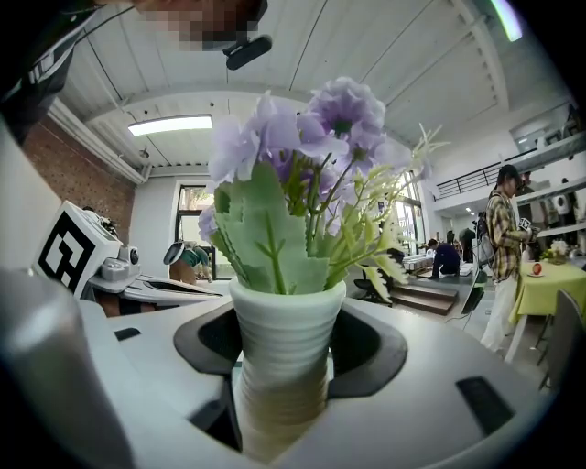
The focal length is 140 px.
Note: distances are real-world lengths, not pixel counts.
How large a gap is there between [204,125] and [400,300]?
393.4cm

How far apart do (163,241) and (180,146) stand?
1927 mm

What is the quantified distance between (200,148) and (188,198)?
1.266 m

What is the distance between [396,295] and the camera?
6.771 feet

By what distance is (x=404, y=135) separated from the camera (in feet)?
5.561

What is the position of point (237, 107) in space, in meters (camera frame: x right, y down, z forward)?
(-0.706, -1.613, 1.391)

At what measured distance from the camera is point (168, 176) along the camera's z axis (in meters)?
2.428

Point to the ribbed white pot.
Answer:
(280, 348)

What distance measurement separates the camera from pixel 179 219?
265.2 cm

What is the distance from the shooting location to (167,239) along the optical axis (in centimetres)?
230.8

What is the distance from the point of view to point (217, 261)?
9.224 ft

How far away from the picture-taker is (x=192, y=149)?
2057mm

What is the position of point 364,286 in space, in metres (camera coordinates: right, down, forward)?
(1.190, 0.905, 1.999)

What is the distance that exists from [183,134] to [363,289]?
3.868 meters

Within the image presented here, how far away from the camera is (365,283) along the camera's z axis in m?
2.118
